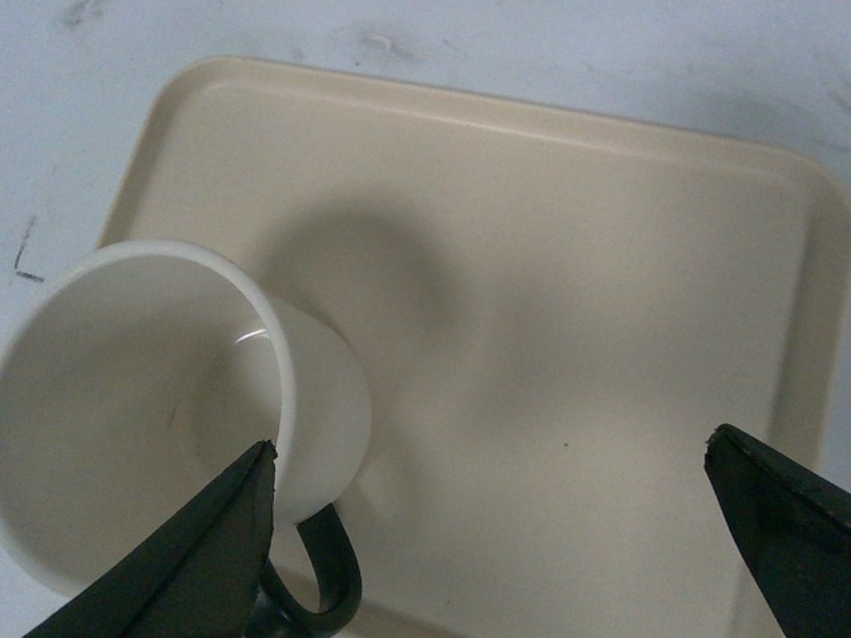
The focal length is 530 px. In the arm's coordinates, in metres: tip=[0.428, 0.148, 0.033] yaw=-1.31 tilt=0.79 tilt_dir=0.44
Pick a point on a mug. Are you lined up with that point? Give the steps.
Mug: at (158, 400)
Spot straight below the gripper: (493, 452)
Offset right in the picture ≈ -0.135 m
Offset up in the picture ≈ 0.018 m
Picture right, in the arm's axes = (cos(yaw), sin(yaw)) = (cos(-1.31), sin(-1.31)) = (0.258, -0.966)
Picture up, in the arm's axes = (-sin(yaw), cos(yaw)) = (0.966, 0.258)
Move = offset right * picture right + offset up * picture up = -0.135 * (0.258, -0.966) + 0.018 * (0.966, 0.258) = (-0.017, 0.135) m
Target = tip + move = (0.428, 0.148) + (-0.017, 0.135) = (0.411, 0.283) m
Distance to move = sqrt((-0.017)^2 + 0.135^2) = 0.136 m
Lined up (within 0.02 m)? 0.136 >= 0.02, so no
